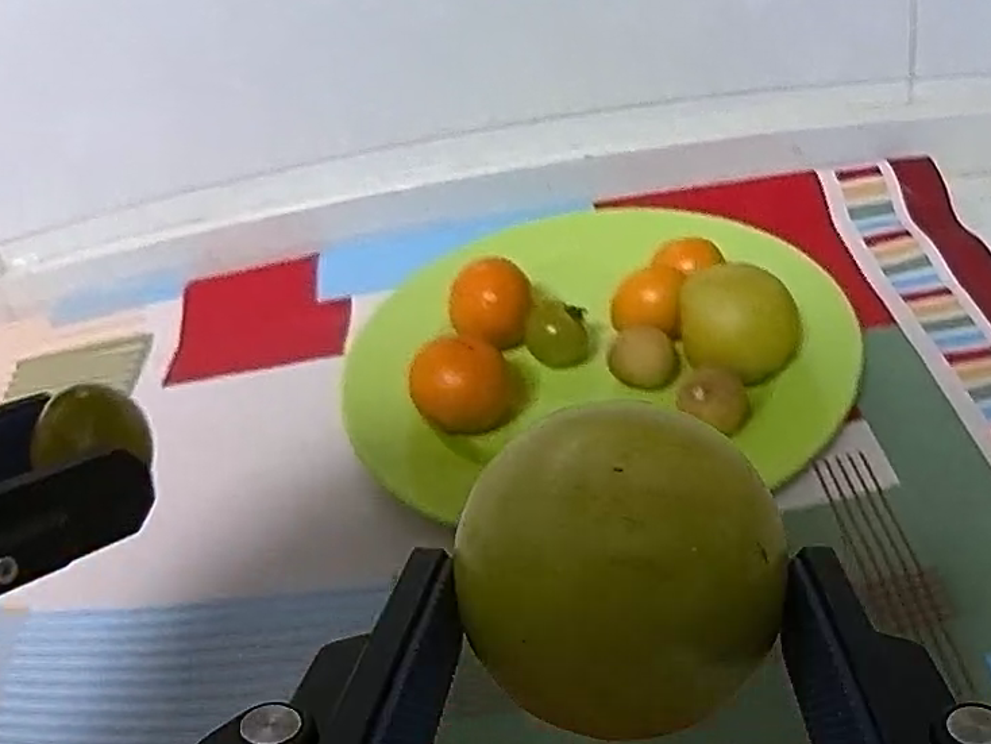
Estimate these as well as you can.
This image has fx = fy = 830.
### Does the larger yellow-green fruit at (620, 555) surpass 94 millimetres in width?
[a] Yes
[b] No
b

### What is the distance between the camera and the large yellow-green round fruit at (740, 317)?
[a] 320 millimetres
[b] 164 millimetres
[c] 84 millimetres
a

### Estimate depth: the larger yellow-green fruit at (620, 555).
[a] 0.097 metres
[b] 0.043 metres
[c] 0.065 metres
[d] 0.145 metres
a

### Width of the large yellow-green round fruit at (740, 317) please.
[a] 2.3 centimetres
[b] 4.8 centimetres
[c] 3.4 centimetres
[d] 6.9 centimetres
b

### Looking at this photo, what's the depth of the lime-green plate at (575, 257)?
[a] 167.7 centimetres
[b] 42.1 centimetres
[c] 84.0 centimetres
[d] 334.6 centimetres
b

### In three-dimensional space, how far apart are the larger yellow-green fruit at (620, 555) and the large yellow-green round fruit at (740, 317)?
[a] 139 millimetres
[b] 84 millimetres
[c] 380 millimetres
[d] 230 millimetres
d

